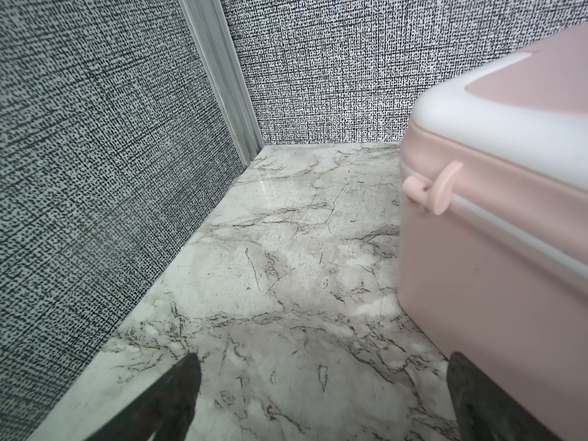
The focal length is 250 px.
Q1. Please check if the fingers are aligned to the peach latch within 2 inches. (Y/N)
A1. N

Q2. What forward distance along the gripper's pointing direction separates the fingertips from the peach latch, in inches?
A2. The forward distance from the fingertips along the tool axis to the peach latch is 1.4 inches.

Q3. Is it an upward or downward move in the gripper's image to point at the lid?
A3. In the wrist camera frame, the gripper points at the lid by going up.

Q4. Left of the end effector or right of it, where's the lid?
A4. The lid is positioned to the gripper's right.

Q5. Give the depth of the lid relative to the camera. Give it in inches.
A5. Along the camera's viewing axis, the lid is 3.1 inches out.

